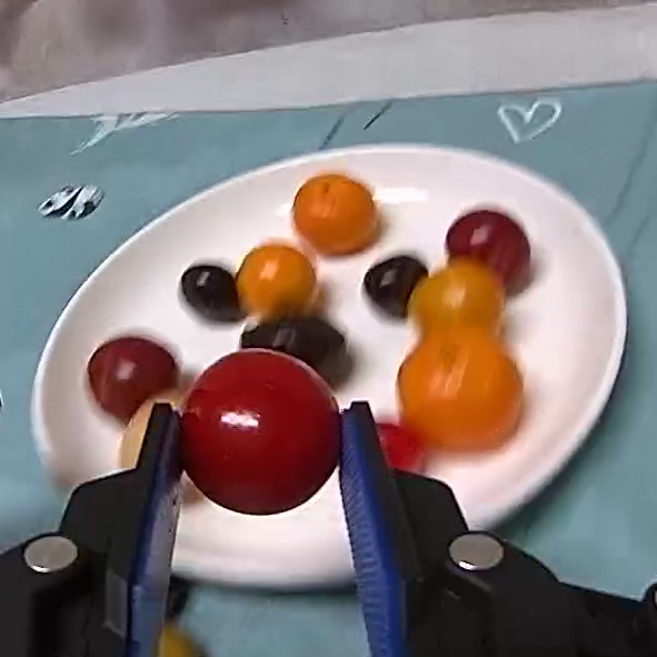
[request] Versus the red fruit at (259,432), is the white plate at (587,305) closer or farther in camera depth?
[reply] farther
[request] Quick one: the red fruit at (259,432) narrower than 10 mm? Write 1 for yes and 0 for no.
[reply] 0
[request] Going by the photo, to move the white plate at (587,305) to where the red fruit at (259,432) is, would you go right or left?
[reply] left
